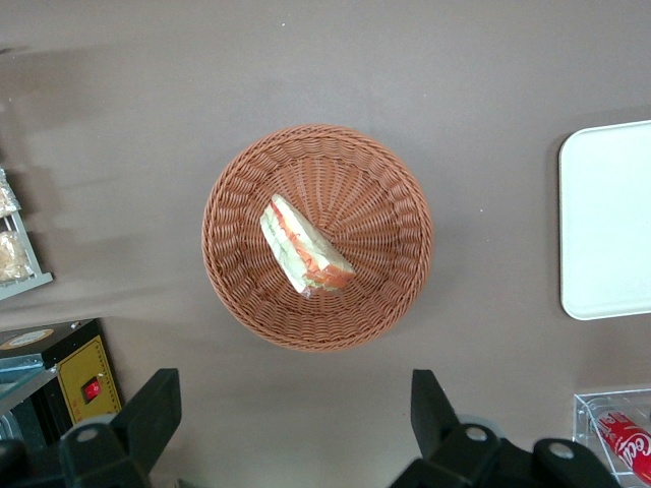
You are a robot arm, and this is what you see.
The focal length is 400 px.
line length the wicker basket at 239,306 to point 226,419: 22 centimeters
d_depth(point 273,415, the wicker basket at 239,306): 9 centimeters
camera range to point 221,80: 52 centimeters
distance camera to point 226,419: 62 centimeters
viewer distance to point 162,309: 58 centimeters
depth of point 385,65: 51 centimeters
point 183,286 range from camera: 58 centimeters
point 25,175 z distance from camera: 55 centimeters
